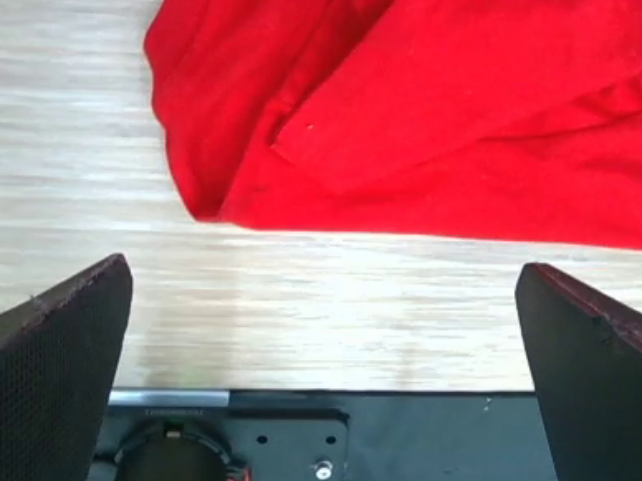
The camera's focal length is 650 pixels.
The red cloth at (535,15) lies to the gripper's right.
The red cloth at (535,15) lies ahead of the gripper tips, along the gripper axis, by 6.8 in.
